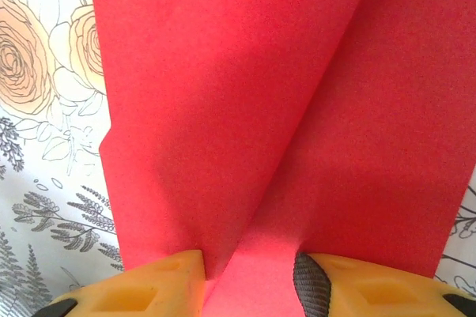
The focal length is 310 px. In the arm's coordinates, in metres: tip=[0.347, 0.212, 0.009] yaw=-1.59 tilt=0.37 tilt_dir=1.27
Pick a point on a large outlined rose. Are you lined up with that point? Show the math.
Large outlined rose: pixel (27, 61)
Where the gripper would land: (260, 260)
Offset right in the picture ~ -0.081 m
Offset up in the picture ~ 0.057 m
Picture right, in the arm's axes = (cos(yaw), sin(yaw)) = (cos(-1.59), sin(-1.59)) = (-0.019, -1.000)
Picture up, in the arm's axes = (-sin(yaw), cos(yaw)) = (1.000, -0.019)
Move = offset right * picture right + offset up * picture up = -0.081 * (-0.019, -1.000) + 0.057 * (1.000, -0.019) = (0.059, 0.080) m
Target = tip + move = (0.347, 0.212) + (0.059, 0.080) = (0.406, 0.292) m
Distance to move = sqrt(0.059**2 + 0.080**2) = 0.099 m
Lined up (within 0.02 m)? 0.099 >= 0.02, so no
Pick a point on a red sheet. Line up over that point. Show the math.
Red sheet: pixel (222, 46)
Where the gripper would land: (260, 260)
Offset right in the picture ~ -0.007 m
Offset up in the picture ~ 0.062 m
Picture right, in the arm's axes = (cos(yaw), sin(yaw)) = (cos(-1.59), sin(-1.59)) = (-0.019, -1.000)
Picture up, in the arm's axes = (-sin(yaw), cos(yaw)) = (1.000, -0.019)
Move = offset right * picture right + offset up * picture up = -0.007 * (-0.019, -1.000) + 0.062 * (1.000, -0.019) = (0.062, 0.006) m
Target = tip + move = (0.347, 0.212) + (0.062, 0.006) = (0.409, 0.218) m
Distance to move = sqrt(0.062**2 + 0.006**2) = 0.062 m
Lined up before the move (within 0.02 m)? 0.062 >= 0.02, so no
